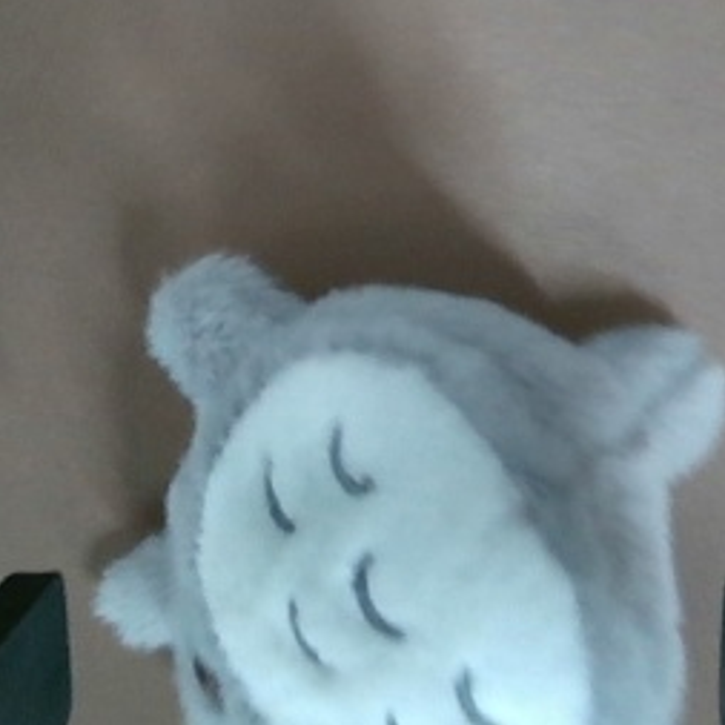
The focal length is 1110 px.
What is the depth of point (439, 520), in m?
0.16
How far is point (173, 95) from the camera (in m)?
0.19
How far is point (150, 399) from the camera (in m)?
0.21
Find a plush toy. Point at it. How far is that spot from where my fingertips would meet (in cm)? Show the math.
Where the fingertips would meet: at (394, 641), depth ≈ 16.4 cm
Plush toy: at (408, 588), depth ≈ 15.7 cm
Forward = object depth − fingertip depth = 15.7 − 16.4 = -0.7 cm
Right of the fingertips ≈ 0.2 cm
Down from the fingertips ≈ -1.0 cm
Total distance = √(forward² + right² + down²) = √((-0.7)² + 0.2² + (-1.0)²) = 1.2 cm
